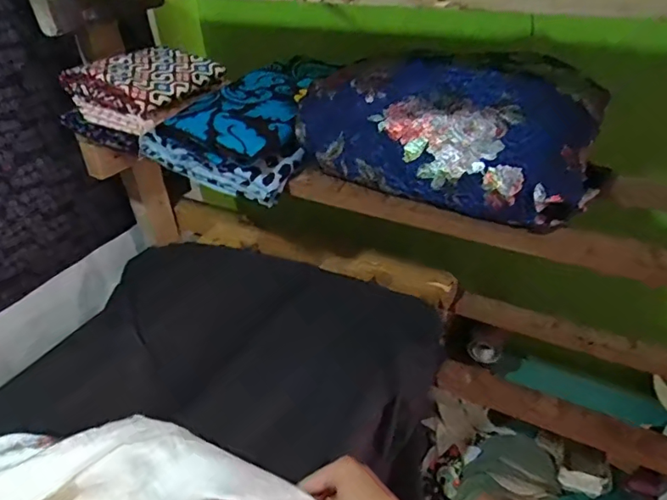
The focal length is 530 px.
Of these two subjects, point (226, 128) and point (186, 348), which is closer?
point (226, 128)

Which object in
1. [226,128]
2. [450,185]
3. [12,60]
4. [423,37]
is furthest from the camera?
[423,37]

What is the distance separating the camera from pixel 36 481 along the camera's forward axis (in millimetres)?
492

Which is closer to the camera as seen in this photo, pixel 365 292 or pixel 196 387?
pixel 365 292

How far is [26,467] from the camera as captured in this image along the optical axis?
1.626 ft

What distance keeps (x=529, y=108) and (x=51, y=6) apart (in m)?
0.625

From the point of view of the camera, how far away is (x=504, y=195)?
1.622 ft

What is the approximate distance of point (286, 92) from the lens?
69.5 centimetres

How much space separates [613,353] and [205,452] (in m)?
0.548

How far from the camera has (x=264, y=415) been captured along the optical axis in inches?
34.96

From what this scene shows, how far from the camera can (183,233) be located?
39.86 inches

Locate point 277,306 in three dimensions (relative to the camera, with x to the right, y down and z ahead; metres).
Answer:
(-0.092, 0.092, 0.866)

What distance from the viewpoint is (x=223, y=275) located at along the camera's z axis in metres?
0.887

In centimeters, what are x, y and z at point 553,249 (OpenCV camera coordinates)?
(21.3, 0.0, 51.1)

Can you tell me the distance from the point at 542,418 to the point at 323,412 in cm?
35.7

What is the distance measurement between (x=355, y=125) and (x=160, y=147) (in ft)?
0.844

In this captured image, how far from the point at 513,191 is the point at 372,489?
11.69 inches

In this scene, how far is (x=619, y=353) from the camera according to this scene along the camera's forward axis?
71.5 centimetres

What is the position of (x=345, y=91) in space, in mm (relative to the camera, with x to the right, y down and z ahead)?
(13, -171, 571)

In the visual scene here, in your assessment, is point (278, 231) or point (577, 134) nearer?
point (577, 134)

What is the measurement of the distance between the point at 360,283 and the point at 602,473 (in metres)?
0.426

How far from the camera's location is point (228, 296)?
2.918 feet

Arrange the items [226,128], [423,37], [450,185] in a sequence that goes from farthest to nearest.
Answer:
[423,37] → [226,128] → [450,185]
